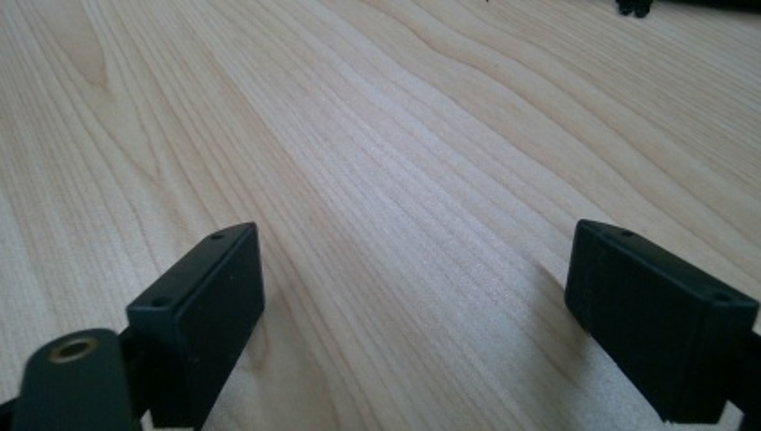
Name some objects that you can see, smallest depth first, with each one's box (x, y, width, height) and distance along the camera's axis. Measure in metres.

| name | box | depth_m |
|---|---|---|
| black plastic object | [565, 221, 196, 203] | 0.067 |
| black plastic object | [0, 223, 266, 208] | 0.067 |

